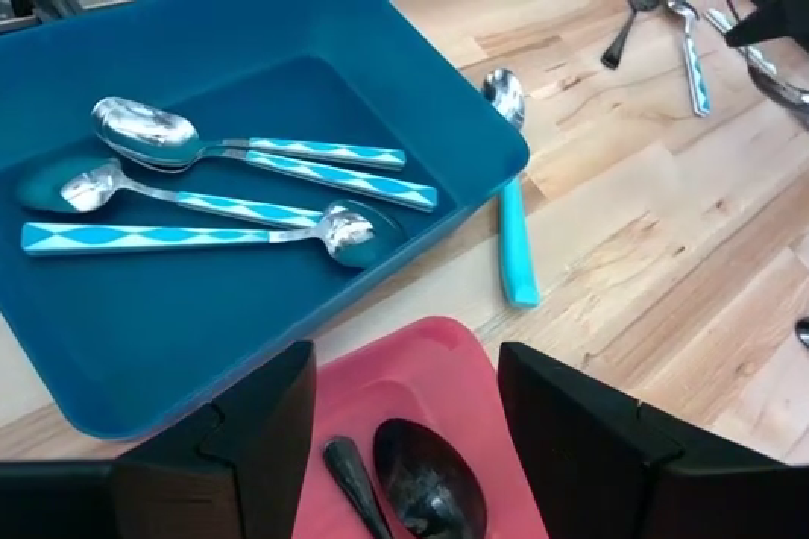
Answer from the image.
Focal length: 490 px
Prompt: Poking the turquoise-handled spoon located at (73, 187) so it drifts toward the black spoon located at (427, 479): left or right side, as the camera sees it?
Response: Left

Prompt: Treating the picture as a map oriented with south at the top, which is further south: the turquoise-handled spoon located at (73, 187) or the black spoon located at (427, 479)?
Response: The turquoise-handled spoon

Prompt: If the black spoon located at (427, 479) were nudged slightly to the left in the image, would the gap between it and the turquoise-handled spoon located at (73, 187) in the photo shrink?
Response: Yes

Prompt: If you slide a sheet of paper up over the printed photo from its bottom edge, which of the turquoise-handled spoon located at (73, 187) or the black spoon located at (427, 479) gets hidden first?
Response: The black spoon

